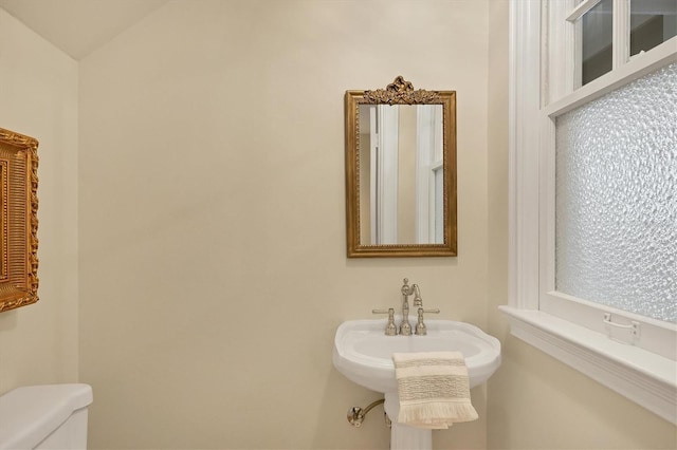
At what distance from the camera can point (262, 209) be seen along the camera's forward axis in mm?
1684

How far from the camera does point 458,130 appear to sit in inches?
67.4

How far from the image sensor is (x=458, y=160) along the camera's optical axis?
1712 mm

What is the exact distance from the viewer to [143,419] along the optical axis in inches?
65.9

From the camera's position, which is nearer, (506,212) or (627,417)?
(627,417)

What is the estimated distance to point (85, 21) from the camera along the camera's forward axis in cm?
152

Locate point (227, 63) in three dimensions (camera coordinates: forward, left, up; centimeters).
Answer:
(168, 46, 68)

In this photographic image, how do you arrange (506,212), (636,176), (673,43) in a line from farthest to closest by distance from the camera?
1. (506,212)
2. (636,176)
3. (673,43)

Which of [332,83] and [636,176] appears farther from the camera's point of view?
[332,83]

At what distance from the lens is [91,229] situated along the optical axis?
5.45ft

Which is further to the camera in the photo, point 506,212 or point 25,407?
point 506,212

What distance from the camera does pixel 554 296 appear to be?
133 cm

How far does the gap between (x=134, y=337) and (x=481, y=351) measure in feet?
4.57

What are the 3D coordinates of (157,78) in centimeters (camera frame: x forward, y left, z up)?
(167, 76, 61)

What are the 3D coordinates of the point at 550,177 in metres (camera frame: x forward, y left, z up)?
(1.38, -0.73, 0.16)

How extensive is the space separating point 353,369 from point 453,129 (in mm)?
1051

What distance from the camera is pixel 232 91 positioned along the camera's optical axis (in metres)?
1.68

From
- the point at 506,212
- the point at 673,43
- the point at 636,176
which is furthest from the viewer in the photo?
the point at 506,212

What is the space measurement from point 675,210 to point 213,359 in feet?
5.34

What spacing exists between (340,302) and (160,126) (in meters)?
1.06

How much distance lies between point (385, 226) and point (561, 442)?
936 millimetres

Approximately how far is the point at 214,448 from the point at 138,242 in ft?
3.04

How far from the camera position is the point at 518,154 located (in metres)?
1.46
